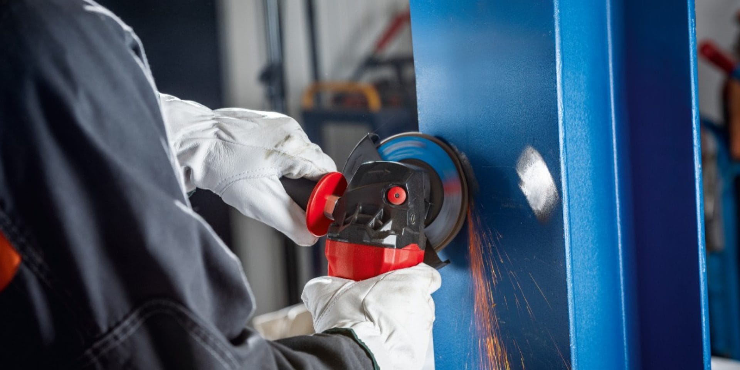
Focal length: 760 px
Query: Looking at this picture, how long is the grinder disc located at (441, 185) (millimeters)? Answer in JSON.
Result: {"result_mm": 112}
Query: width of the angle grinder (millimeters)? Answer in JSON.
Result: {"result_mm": 129}
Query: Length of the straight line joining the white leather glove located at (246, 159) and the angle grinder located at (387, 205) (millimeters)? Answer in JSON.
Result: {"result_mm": 140}
